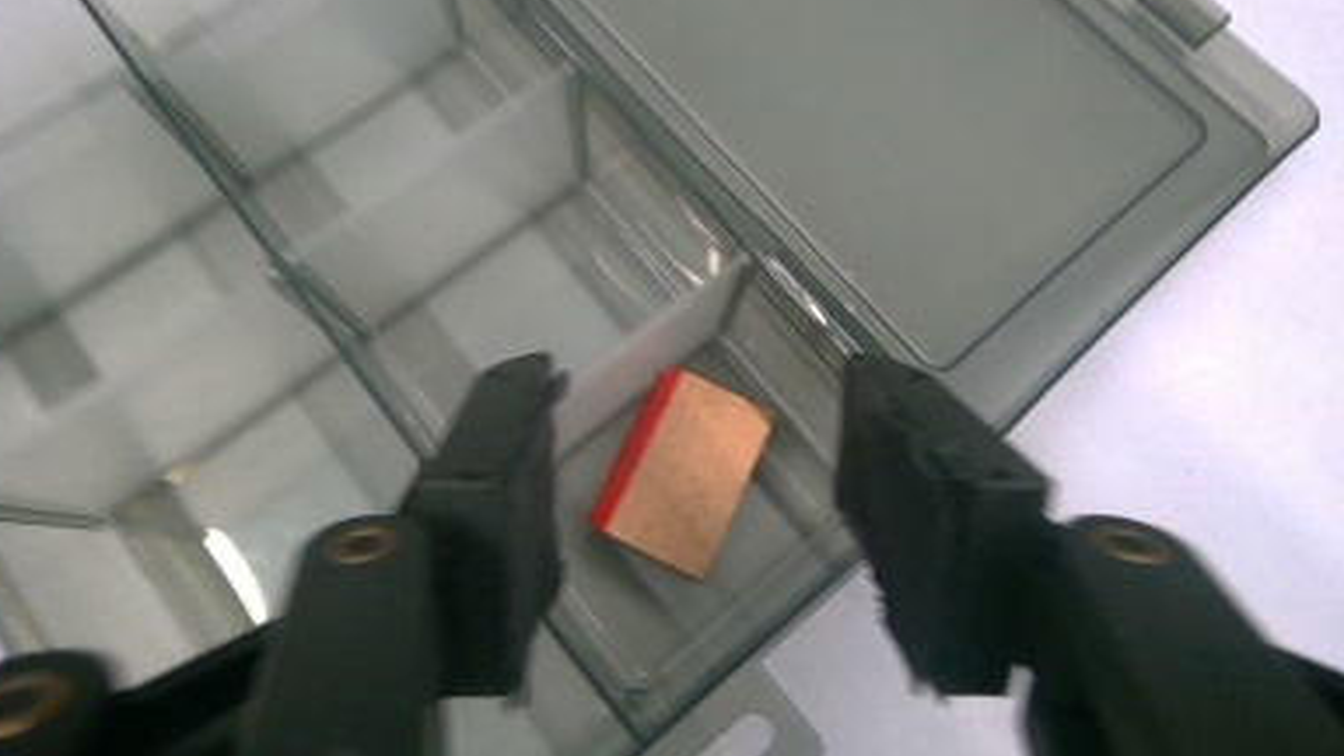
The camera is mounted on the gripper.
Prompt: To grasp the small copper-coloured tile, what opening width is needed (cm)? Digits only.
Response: 2.5

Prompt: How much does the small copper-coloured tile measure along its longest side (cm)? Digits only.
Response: 3.6

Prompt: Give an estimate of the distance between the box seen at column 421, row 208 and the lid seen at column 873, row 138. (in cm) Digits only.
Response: 10.5

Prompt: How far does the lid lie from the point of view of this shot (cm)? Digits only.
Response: 17.8

